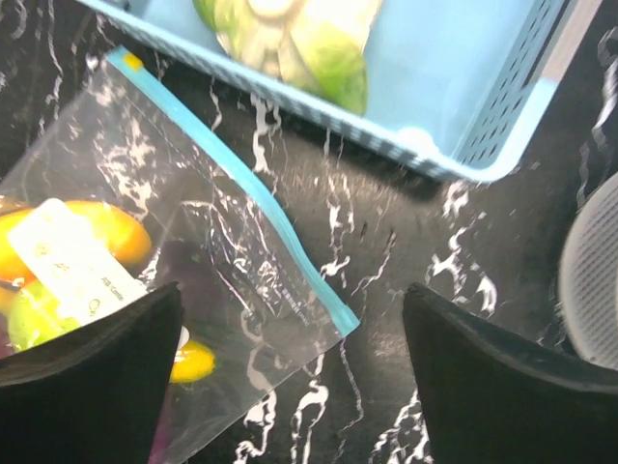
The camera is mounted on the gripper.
### Please determine how far apart the spot at pixel column 97, row 22 and the spot at pixel column 371, row 335 are. (Unit: cm) Tell me briefly.
My estimate is 33.0 centimetres.

### Looking at this photo, what's the depth of the white label at column 71, row 262? (Unit: cm) Tell me briefly.
Looks like 24.7 centimetres.

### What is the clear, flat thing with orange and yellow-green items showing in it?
A clear plastic bag

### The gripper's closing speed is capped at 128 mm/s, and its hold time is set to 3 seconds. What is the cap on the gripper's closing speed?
The gripper's closing speed is capped at 128 mm/s.

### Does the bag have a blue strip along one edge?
Yes, a blue strip runs along one edge of the bag.

### How far is it from the spot at pixel column 193, row 297 over to the white label at column 71, row 262? (Unit: cm) Tell me briefly.
It comes to 10.1 centimetres.

### What's the additional depth of the spot at pixel column 193, row 297 compared with the spot at pixel column 458, row 416? (Unit: cm) Tell me briefly.
Around 22.7 centimetres, I think.

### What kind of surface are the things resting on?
They are on a dark surface with white, marble-like veins.

